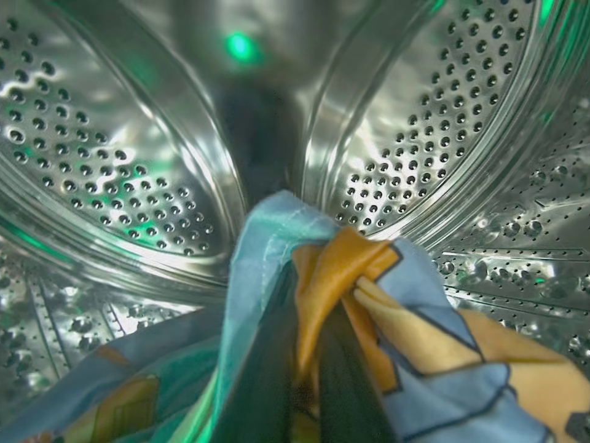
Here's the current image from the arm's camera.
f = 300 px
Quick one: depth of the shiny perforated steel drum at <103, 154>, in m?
0.269 meters.

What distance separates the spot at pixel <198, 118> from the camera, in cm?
23.8 centimeters.

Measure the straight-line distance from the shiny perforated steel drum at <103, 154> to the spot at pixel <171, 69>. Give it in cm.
10.6 centimeters.

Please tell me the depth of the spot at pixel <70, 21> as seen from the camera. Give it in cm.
20.5 centimeters.

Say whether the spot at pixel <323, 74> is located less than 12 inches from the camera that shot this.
Yes.

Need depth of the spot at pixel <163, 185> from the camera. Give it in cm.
29.0 centimeters.

